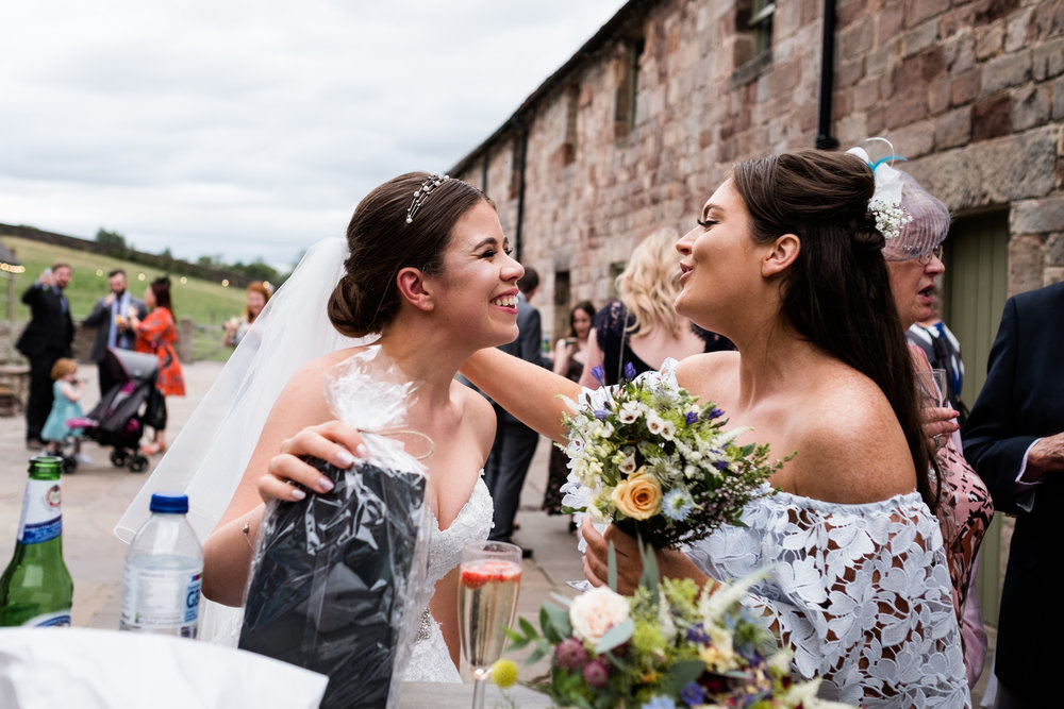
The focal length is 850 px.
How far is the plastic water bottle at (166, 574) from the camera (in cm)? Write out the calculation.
Opposite edges: (170, 493), (159, 633)
Real span: about 21.5 cm
Span in the image = sqrt((170 - 159)^2 + (633 - 493)^2) = 140 px
Depth = focal length * real span / span in the image = 850 * 21.5 / 140 = 130.5 cm
